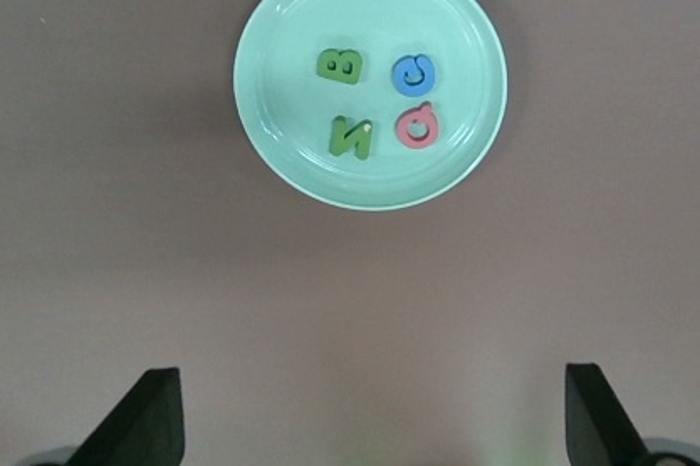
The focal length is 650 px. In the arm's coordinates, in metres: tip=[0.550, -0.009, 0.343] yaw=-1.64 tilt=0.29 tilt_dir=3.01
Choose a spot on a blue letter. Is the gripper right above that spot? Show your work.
Blue letter: pixel (413, 72)
Going straight down, the gripper lands at: (405, 39)
Gap right in the image ≈ 0.007 m
Gap up in the image ≈ -0.025 m
Image right, in the arm's axes = (cos(yaw), sin(yaw)) = (cos(-1.64), sin(-1.64)) = (-0.069, -0.998)
Image up, in the arm's axes = (-sin(yaw), cos(yaw)) = (0.998, -0.069)
Move = gap right × image right + gap up × image up = 0.007 × (-0.069, -0.998) + (-0.025) × (0.998, -0.069) = (-0.025, -0.005) m
New position = tip + move = (0.550, -0.009) + (-0.025, -0.005) = (0.525, -0.014) m
Distance to move = √((-0.025)² + (-0.005)²) = 0.025 m
Lined up (within 0.02 m)? 0.025 ≥ 0.02, so no
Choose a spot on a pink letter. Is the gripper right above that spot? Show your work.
Pink letter: pixel (417, 128)
Going straight down, the gripper lands at: (405, 39)
Gap right in the image ≈ 0.008 m
Gap up in the image ≈ -0.070 m
Image right, in the arm's axes = (cos(yaw), sin(yaw)) = (cos(-1.64), sin(-1.64)) = (-0.069, -0.998)
Image up, in the arm's axes = (-sin(yaw), cos(yaw)) = (0.998, -0.069)
Move = gap right × image right + gap up × image up = 0.008 × (-0.069, -0.998) + (-0.070) × (0.998, -0.069) = (-0.070, -0.003) m
New position = tip + move = (0.550, -0.009) + (-0.070, -0.003) = (0.480, -0.012) m
Distance to move = √((-0.070)² + (-0.003)²) = 0.070 m
Lined up (within 0.02 m)? 0.070 ≥ 0.02, so no
